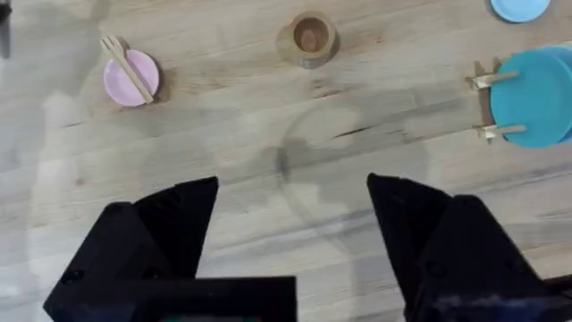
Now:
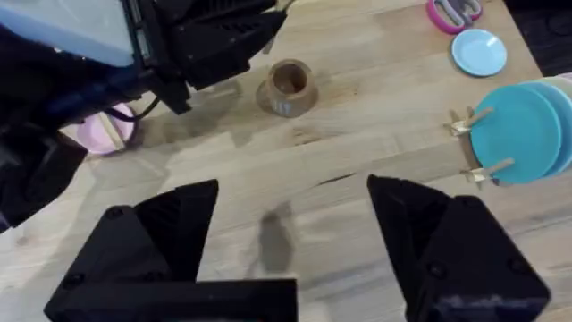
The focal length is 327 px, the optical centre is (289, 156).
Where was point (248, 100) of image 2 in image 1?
[268, 49]
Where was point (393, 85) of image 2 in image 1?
[419, 32]
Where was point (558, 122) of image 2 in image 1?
out of view
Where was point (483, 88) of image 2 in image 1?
[516, 36]
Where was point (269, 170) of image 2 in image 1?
[289, 122]
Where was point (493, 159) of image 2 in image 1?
[508, 118]
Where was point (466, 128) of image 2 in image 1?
[487, 84]
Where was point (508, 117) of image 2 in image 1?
[530, 83]
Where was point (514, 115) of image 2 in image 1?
[537, 83]
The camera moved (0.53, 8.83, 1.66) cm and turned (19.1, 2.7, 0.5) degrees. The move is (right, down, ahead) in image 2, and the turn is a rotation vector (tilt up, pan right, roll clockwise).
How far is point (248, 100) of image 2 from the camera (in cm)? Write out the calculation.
Same point in image 1: (268, 49)
Lens distortion: small
Without the rotation = (268, 49) rotated by (-19.1, -2.7, -0.5) degrees = (253, 162)
Parallax in y = 162 - 100 = 62 px
Pixels from centre = 162 - 156 = 6 px
Depth = (focal length * move down - pixels from centre * move ahead) / parallax = (327 * 8.83 - 6 * 1.66) / 62 = (2887.41 - 9.96) / 62 = 2877.45 / 62 = 46.4 cm
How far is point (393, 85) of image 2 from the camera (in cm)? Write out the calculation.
Same point in image 1: (419, 32)
Lens distortion: small
Without the rotation = (419, 32) rotated by (-19.1, -2.7, -0.5) degrees = (393, 147)
Parallax in y = 147 - 85 = 62 px
Pixels from centre = 147 - 156 = -9 px
Depth = (focal length * move down - pixels from centre * move ahead) / parallax = (327 * 8.83 - (-9) * 1.66) / 62 = (2887.41 - (-14.94)) / 62 = 2902.35 / 62 = 46.8 cm
